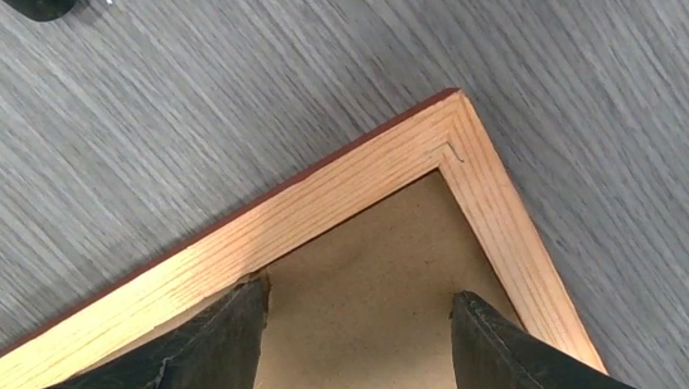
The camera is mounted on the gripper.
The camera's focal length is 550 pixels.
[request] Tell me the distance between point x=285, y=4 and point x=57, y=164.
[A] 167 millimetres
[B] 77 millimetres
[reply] B
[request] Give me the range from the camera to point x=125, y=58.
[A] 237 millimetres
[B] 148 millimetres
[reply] B
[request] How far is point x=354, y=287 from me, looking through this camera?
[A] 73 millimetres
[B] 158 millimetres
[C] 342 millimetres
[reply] B
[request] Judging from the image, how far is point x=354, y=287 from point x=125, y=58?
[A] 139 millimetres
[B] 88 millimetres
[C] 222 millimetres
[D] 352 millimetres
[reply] B
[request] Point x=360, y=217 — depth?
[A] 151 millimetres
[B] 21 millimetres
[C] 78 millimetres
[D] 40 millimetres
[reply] A
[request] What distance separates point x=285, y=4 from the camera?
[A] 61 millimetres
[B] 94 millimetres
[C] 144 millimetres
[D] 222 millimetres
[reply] C
